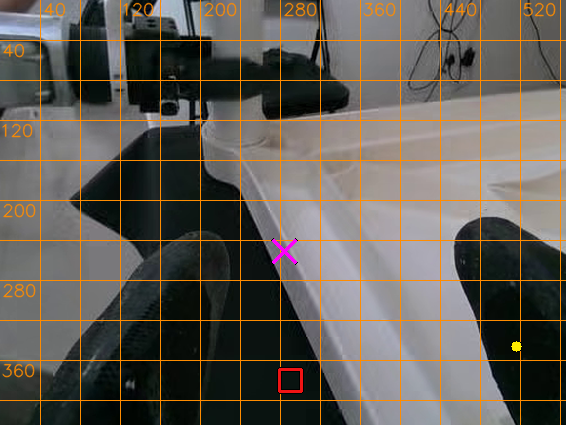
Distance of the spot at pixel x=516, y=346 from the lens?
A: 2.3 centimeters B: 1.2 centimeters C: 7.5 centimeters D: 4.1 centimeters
C
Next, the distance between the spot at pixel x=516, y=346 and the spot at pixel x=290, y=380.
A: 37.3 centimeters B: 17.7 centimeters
B
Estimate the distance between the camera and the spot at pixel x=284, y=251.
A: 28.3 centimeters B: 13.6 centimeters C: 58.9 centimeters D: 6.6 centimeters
A
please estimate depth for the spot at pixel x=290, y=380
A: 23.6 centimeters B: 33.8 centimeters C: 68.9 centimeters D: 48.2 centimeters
A
